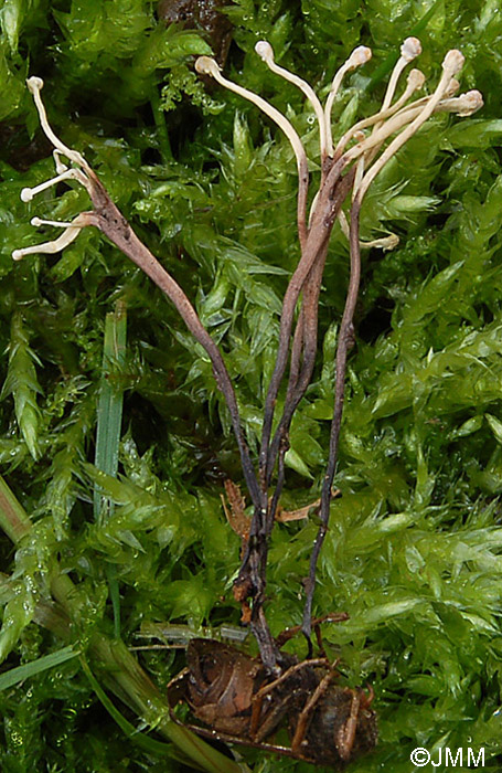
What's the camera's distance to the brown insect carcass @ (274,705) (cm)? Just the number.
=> 7.6
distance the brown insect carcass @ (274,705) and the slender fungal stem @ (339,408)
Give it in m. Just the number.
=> 0.018
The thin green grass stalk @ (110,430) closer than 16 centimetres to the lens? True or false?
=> True
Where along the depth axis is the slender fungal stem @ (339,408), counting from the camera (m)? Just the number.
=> 0.077
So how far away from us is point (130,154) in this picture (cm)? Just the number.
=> 8.5
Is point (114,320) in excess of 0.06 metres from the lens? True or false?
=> True
